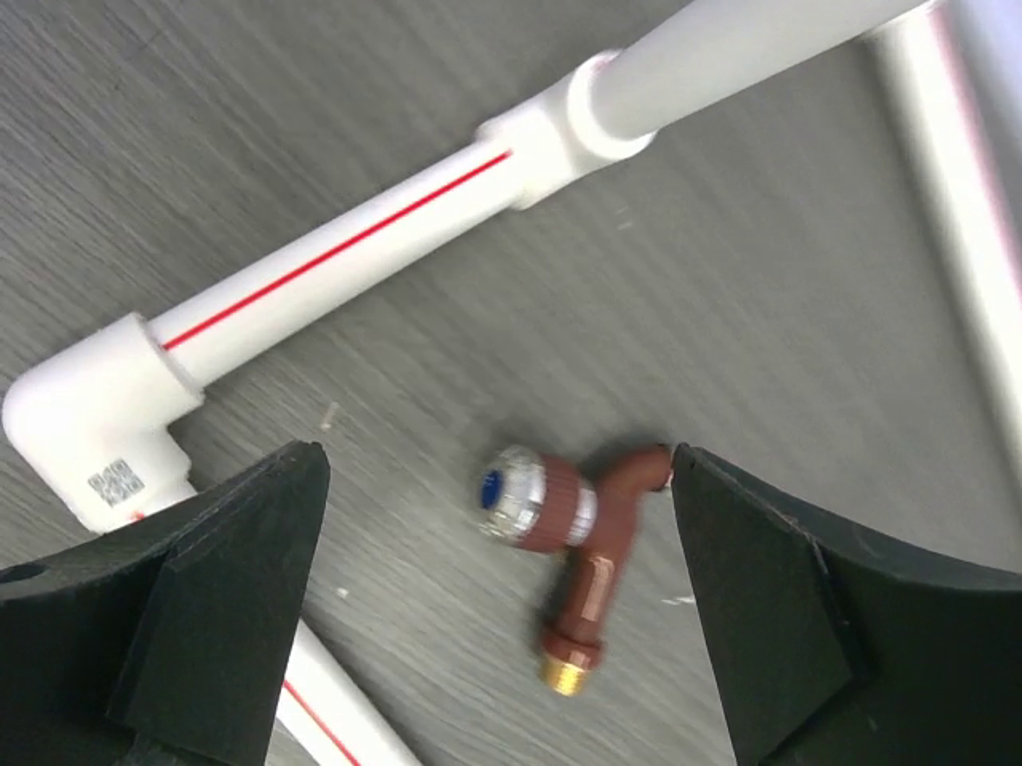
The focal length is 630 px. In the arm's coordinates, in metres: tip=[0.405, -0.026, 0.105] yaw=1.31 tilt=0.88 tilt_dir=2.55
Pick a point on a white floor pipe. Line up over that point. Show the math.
White floor pipe: at (923, 72)
Where the gripper would land: (410, 420)
Gap right in the picture: about 0.254 m
Gap up in the picture: about 0.162 m
Picture right, in the arm's axes = (cos(yaw), sin(yaw)) = (cos(1.31), sin(1.31)) = (0.258, 0.966)
Picture up, in the arm's axes = (-sin(yaw), cos(yaw)) = (-0.966, 0.258)
Move = gap right * picture right + gap up * picture up = 0.254 * (0.258, 0.966) + 0.162 * (-0.966, 0.258) = (-0.091, 0.287) m
New position = tip + move = (0.405, -0.026) + (-0.091, 0.287) = (0.314, 0.261) m
Length of the move = sqrt((-0.091)^2 + 0.287^2) = 0.301 m
Lined up before the move (within 0.02 m)? 0.301 >= 0.02, so no
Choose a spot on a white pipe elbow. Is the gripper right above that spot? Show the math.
White pipe elbow: at (90, 414)
Where the gripper would land: (410, 420)
Gap right in the picture: about -0.099 m
Gap up in the picture: about 0.009 m
Picture right, in the arm's axes = (cos(yaw), sin(yaw)) = (cos(1.31), sin(1.31)) = (0.258, 0.966)
Picture up, in the arm's axes = (-sin(yaw), cos(yaw)) = (-0.966, 0.258)
Move = gap right * picture right + gap up * picture up = -0.099 * (0.258, 0.966) + 0.009 * (-0.966, 0.258) = (-0.034, -0.093) m
New position = tip + move = (0.405, -0.026) + (-0.034, -0.093) = (0.371, -0.119) m
Length of the move = sqrt((-0.034)^2 + (-0.093)^2) = 0.099 m
Lined up (within 0.02 m)? 0.099 >= 0.02, so no
